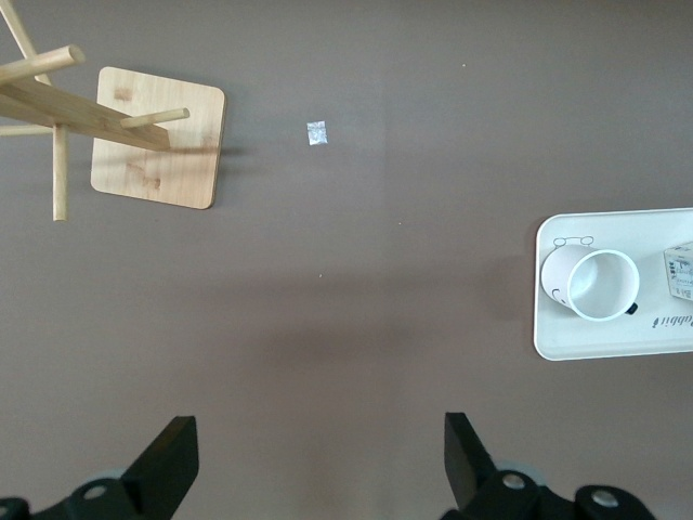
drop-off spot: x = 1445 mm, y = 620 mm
1. How far off is the surface at column 338, row 49 from whoever took this picture (metres)? No need to be exact. Number only.
0.55
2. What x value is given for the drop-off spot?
The x value for the drop-off spot is 1445 mm.
3. Guess how far the cup @ column 590, row 284 is from the lens. [metres] No need to be exact. Number only.
0.62
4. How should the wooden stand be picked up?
Grip its central post, avoiding the pegs.
5. From this vantage point, how far off is the surface at column 435, row 80 (metres)? No need to be exact. Number only.
0.56
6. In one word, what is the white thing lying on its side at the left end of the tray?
Mug
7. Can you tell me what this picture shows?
A grey-brown surface seen from above holds a wooden stand with pegs, a small silvery square and a white tray carrying a white mug and a small box, with two black gripper fingers at the bottom edge.
8. what depth is the surface at column 326, row 337 at
[metres] No need to be exact. Number only.
0.61
